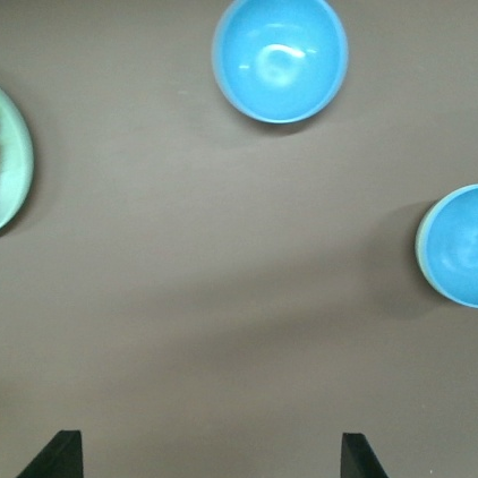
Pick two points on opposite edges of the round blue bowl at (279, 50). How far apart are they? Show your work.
True size ≈ 13.8 cm
Opposite edges: (213, 61), (347, 61)
Size in the image = 347 - 213 = 134 px
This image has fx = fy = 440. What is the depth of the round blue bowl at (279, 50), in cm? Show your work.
Distance from the camera = focal length × true size / size in the image = 440 × 13.8 / 134 = 45.3 cm
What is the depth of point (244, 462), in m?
0.585
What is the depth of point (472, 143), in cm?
51.7
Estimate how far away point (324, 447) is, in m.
0.583
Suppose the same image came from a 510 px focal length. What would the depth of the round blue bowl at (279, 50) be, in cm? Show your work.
Distance from the camera = focal length × true size / size in the image = 510 × 13.8 / 134 = 52.5 cm
